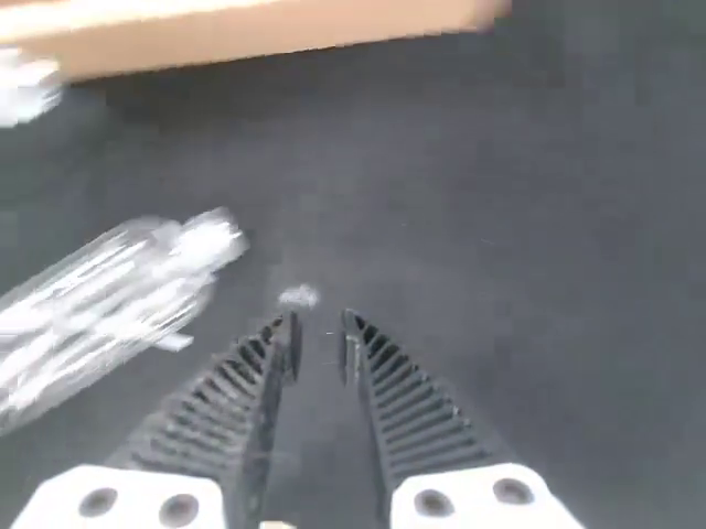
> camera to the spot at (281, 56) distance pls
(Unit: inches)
It's about 7.3 in away.
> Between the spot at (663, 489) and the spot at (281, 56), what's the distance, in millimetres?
~239 mm
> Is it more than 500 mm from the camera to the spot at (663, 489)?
No.
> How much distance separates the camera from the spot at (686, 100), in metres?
That's 0.191 m.
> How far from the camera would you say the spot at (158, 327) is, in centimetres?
Somewhere near 19.9 cm.
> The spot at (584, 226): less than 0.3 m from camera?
Yes.
